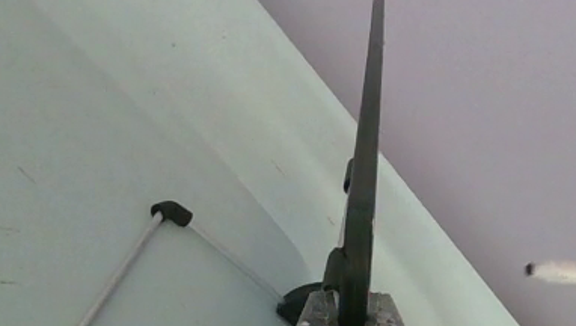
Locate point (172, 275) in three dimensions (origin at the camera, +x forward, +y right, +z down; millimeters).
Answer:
(369, -63, 64)

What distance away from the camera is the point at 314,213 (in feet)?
1.793

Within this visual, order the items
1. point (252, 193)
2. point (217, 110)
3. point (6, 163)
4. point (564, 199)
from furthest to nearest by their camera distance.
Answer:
point (564, 199) > point (217, 110) > point (252, 193) > point (6, 163)

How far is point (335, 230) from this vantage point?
556 millimetres

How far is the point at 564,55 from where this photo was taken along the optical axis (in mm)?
716

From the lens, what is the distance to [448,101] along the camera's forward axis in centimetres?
77.1

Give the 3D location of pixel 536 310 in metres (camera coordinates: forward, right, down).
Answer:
(0.801, 0.324, 0.191)

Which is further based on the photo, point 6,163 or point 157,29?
point 157,29

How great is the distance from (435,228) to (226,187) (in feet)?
1.200

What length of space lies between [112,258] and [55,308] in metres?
0.050

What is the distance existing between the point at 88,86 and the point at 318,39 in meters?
0.423

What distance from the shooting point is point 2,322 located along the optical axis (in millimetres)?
278

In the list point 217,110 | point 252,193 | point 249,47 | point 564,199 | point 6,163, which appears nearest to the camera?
point 6,163

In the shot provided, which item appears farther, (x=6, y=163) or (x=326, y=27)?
(x=326, y=27)

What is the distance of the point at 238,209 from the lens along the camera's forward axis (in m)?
0.464

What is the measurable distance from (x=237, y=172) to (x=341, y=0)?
0.369 meters

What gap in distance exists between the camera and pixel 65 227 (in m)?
0.337

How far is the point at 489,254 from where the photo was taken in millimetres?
798

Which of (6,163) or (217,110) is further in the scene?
(217,110)

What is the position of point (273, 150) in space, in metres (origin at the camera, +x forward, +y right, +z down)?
(0.563, -0.010, -0.010)

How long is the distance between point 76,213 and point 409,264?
0.369m

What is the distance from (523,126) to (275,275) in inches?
17.17

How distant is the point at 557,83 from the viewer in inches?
28.58
